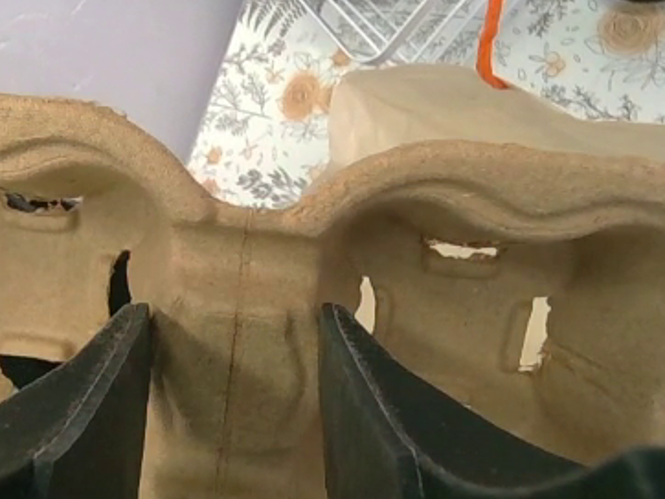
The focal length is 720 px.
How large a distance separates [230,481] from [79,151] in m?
0.076

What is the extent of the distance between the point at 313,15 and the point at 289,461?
0.562m

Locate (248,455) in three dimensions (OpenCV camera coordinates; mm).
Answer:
(-18, 43, 151)

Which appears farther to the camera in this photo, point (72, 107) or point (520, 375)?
point (520, 375)

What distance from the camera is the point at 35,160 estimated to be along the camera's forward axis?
13.1 cm

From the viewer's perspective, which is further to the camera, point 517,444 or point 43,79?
point 43,79

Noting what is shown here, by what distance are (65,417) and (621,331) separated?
0.127m

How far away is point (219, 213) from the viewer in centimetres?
13.5

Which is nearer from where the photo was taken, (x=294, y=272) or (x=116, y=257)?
(x=294, y=272)

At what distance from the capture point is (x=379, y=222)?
0.533ft

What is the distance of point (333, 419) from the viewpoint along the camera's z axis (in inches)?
4.70

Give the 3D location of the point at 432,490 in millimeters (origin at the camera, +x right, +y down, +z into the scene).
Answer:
(8, 20, 63)

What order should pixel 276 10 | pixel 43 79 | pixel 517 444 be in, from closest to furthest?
pixel 517 444 < pixel 43 79 < pixel 276 10

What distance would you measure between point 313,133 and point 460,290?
483 mm

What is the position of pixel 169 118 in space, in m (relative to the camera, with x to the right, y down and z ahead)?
(-0.174, -0.140, 0.754)

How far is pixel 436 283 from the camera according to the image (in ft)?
0.586

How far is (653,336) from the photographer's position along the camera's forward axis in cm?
16.2

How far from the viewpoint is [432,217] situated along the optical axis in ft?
0.494

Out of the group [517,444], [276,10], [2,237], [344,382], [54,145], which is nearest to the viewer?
[517,444]

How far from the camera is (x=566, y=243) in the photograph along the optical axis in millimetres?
174

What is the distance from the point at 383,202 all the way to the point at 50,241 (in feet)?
0.279

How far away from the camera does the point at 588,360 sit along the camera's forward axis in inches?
7.01

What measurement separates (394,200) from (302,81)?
54.1cm
